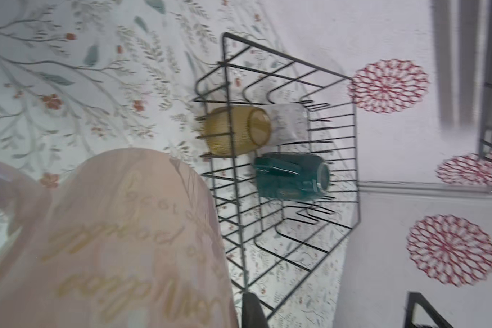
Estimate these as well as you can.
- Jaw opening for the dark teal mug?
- Around 73 millimetres
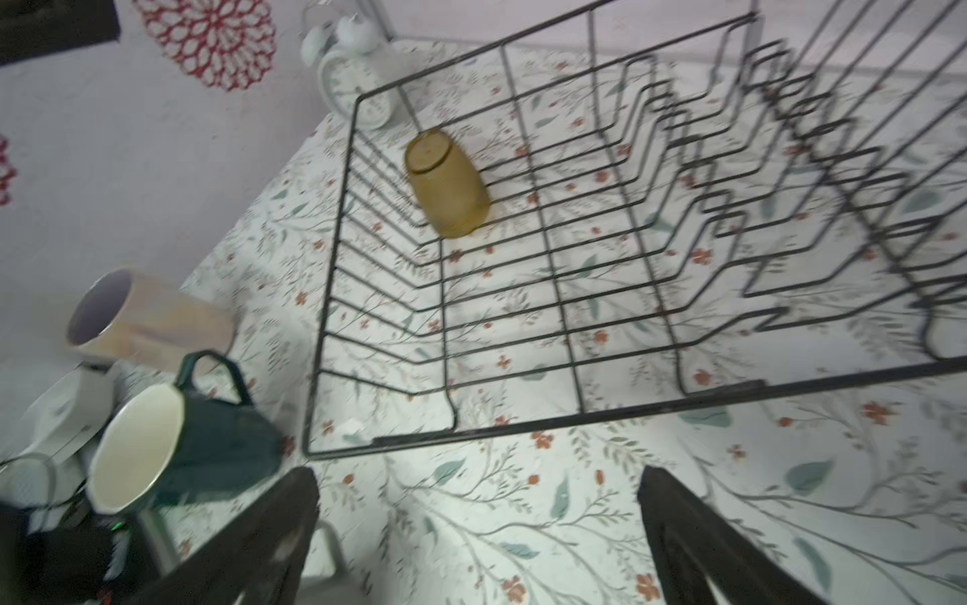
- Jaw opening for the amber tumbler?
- Around 62 millimetres
